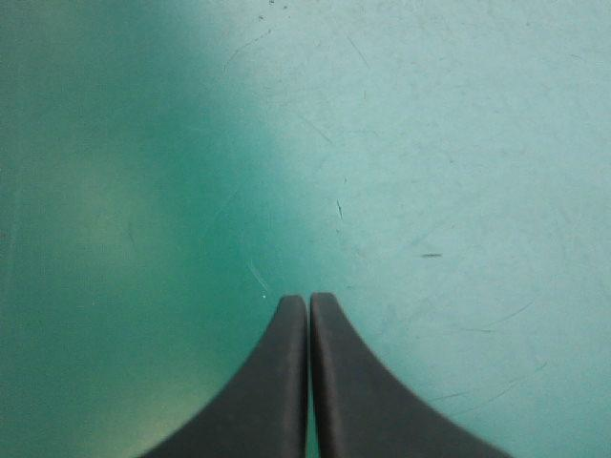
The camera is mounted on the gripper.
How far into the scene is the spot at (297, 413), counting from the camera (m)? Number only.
0.070
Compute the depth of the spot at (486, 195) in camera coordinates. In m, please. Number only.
0.232
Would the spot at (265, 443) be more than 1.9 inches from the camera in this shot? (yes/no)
yes
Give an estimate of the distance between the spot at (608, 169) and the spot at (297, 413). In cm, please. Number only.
22.5
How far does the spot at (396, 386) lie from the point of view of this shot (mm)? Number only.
76
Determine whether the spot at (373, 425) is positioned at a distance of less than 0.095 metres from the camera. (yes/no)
yes
